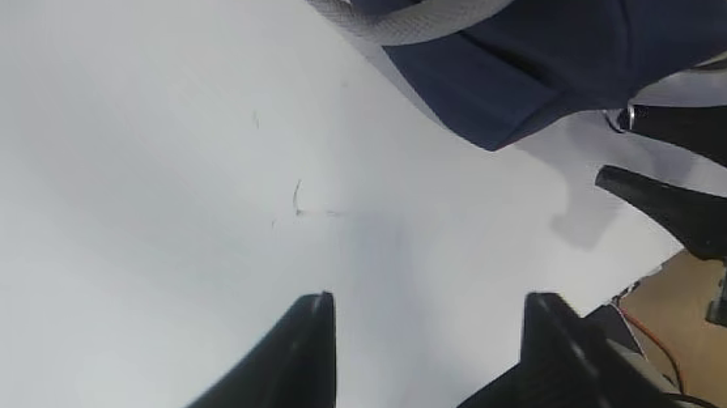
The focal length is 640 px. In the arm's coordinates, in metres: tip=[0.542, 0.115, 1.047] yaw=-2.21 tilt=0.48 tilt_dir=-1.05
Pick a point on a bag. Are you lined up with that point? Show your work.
Bag: at (527, 1)
Where the gripper would land: (333, 256)
Offset right in the image ≈ 0.051 m
Offset up in the image ≈ 0.095 m
Image right, in the arm's axes = (cos(yaw), sin(yaw)) = (cos(-2.21), sin(-2.21)) = (-0.597, -0.803)
Image up, in the arm's axes = (-sin(yaw), cos(yaw)) = (0.803, -0.597)
Move = offset right × image right + offset up × image up = 0.051 × (-0.597, -0.803) + 0.095 × (0.803, -0.597) = (0.046, -0.098) m
New position = tip + move = (0.542, 0.115) + (0.046, -0.098) = (0.588, 0.017) m
Distance to move = √(0.046² + (-0.098)²) = 0.108 m
Lined up (within 0.02 m)? 0.108 ≥ 0.02, so no
